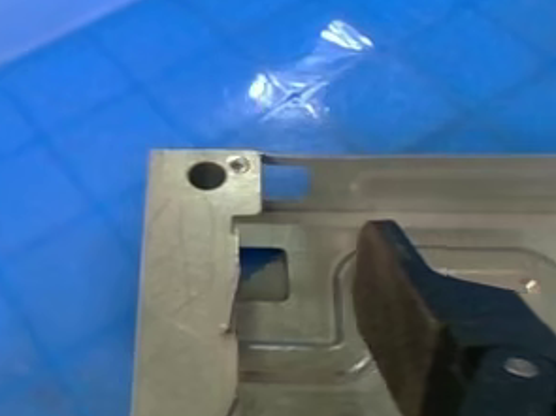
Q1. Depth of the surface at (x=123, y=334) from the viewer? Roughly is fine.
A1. It's roughly 26 cm from the lens.

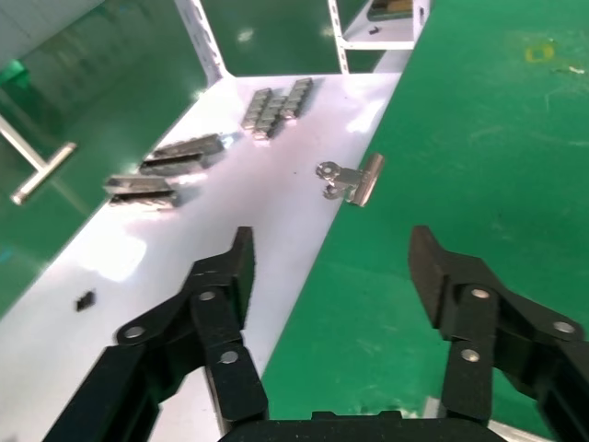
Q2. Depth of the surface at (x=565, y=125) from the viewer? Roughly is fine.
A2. It's roughly 41 cm from the lens.

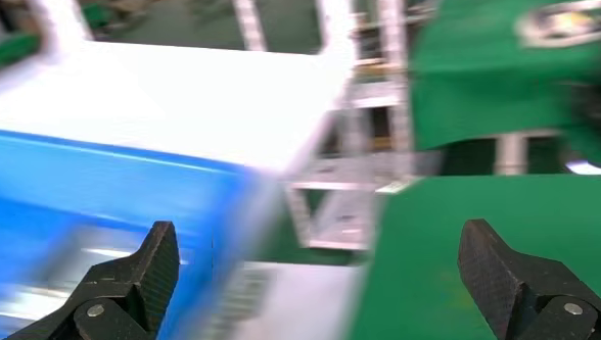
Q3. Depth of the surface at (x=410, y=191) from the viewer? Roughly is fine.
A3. It's roughly 89 cm from the lens.

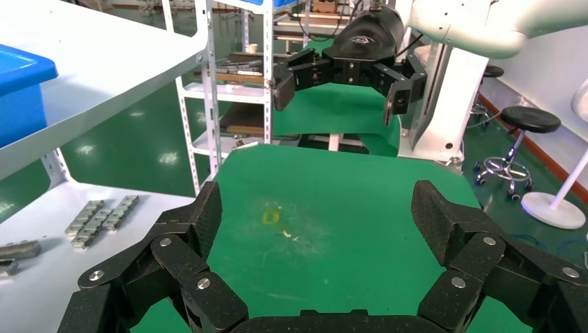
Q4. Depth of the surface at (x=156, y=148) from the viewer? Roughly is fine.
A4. It's roughly 272 cm from the lens.

